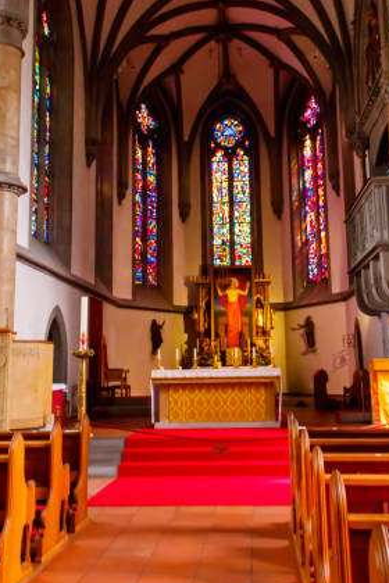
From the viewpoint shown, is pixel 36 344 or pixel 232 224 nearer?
pixel 36 344

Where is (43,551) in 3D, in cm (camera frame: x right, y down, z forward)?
(-114, 197, 532)

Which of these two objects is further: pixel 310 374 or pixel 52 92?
pixel 310 374

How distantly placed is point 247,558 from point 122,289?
599 inches

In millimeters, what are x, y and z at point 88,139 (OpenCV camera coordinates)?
(-2682, -3837, 16922)

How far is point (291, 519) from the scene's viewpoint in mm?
6337

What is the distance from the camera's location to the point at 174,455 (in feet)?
32.2

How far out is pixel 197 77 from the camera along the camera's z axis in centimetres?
2305

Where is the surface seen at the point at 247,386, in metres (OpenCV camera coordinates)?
(0.93, 1.65, 11.95)

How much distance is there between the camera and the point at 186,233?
78.0 feet

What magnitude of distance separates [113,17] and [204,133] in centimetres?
804

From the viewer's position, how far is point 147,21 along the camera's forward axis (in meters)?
17.5

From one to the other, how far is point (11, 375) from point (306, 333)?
42.7ft

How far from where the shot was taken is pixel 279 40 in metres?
20.4

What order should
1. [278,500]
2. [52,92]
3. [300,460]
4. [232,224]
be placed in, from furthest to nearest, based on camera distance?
[232,224] > [52,92] > [278,500] > [300,460]

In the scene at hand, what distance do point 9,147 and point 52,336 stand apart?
17.1ft

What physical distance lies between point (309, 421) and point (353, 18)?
9.33 meters

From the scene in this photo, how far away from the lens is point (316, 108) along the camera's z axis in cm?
2136

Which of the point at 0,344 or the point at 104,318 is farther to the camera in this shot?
the point at 104,318

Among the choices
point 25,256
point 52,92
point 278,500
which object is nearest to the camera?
point 278,500

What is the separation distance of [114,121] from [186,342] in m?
7.47

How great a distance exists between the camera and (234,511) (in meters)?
7.19

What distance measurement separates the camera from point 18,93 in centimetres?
1111
